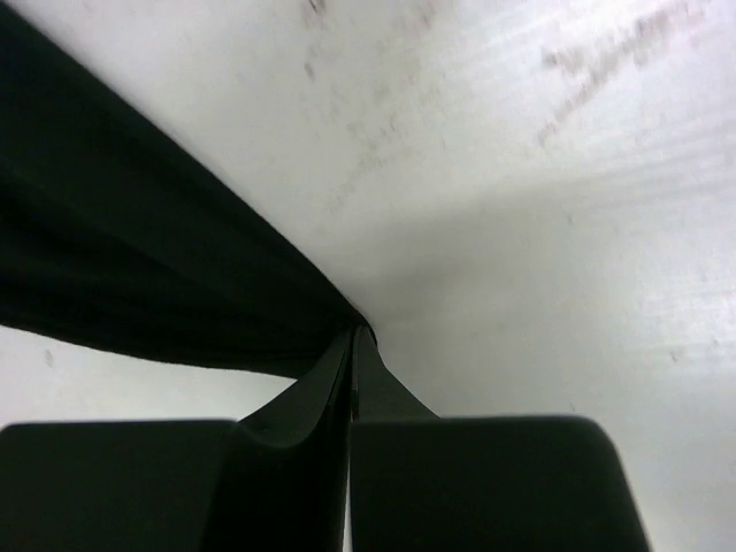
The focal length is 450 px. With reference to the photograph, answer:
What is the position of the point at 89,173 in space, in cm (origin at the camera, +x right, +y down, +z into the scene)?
(-10.8, -4.1, 17.2)

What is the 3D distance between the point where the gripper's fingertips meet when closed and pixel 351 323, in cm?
0.7

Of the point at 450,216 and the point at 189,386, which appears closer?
the point at 450,216

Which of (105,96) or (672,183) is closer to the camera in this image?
(672,183)

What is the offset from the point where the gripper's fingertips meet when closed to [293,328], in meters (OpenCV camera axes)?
(-0.023, -0.002, 0.015)

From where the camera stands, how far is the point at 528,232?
128 mm

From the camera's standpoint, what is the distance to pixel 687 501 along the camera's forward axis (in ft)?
0.442

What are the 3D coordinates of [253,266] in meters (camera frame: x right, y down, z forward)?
(-0.042, -0.005, 0.162)

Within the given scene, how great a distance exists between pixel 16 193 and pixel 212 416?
0.119 meters

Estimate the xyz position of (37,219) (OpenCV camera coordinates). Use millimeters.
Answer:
(-136, -25, 182)

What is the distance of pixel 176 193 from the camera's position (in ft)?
0.544

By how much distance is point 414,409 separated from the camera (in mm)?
83

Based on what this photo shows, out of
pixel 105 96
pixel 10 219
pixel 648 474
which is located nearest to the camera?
pixel 648 474

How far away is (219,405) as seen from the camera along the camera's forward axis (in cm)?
18.6

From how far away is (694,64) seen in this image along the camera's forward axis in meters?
0.106

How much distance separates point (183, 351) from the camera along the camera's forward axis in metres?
0.184

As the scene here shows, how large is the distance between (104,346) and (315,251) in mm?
116

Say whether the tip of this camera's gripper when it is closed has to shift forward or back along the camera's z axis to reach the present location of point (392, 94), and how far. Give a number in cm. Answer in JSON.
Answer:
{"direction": "back", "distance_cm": 1.9}

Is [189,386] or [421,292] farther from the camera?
[189,386]

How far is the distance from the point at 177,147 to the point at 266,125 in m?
0.037

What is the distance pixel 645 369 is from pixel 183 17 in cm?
17.8

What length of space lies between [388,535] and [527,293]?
114 millimetres

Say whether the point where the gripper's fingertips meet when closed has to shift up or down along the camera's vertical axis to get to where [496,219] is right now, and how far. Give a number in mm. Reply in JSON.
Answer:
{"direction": "up", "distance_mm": 37}

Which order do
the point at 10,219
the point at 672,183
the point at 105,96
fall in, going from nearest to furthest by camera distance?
the point at 672,183, the point at 105,96, the point at 10,219

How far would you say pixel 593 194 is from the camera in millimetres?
120

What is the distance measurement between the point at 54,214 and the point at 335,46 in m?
0.132

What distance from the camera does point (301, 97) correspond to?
139 millimetres
